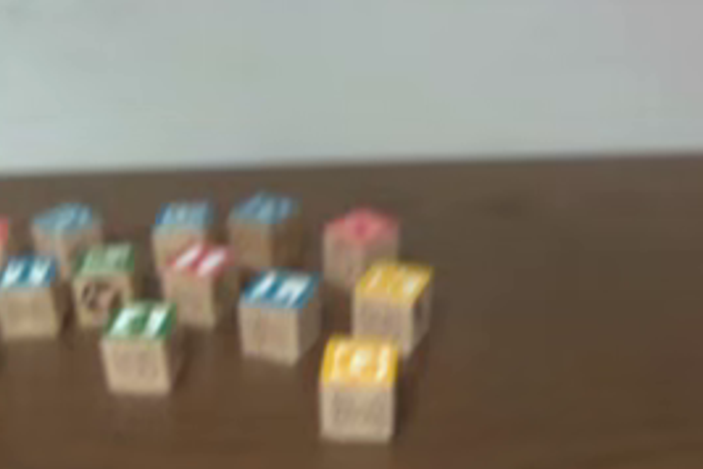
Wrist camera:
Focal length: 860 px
Q1. After mirroring the image horizontally, which of the two has the larger x coordinate, the green block located at 146,320 or the wooden block located at 362,359? Answer in JSON.
A1. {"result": "the green block"}

Q2. If things can only be pushed rightward in the camera's view, which of the green block located at 146,320 or the wooden block located at 362,359 should be pushed to widen the gap between them? Answer in JSON.
A2. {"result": "the wooden block"}

